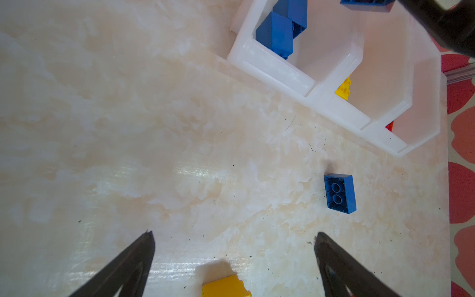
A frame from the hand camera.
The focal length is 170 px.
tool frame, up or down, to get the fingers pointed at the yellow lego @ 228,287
down
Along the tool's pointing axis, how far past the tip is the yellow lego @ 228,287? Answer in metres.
0.029
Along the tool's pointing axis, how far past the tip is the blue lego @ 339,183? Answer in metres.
0.131
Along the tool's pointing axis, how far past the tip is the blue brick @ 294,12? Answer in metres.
0.189
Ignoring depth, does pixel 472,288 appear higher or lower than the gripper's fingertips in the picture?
lower
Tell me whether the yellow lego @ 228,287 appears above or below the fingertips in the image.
below
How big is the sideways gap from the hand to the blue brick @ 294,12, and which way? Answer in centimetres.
7.7 to the right
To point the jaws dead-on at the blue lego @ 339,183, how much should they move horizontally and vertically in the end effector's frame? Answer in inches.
6.1 to the right / 2.6 down
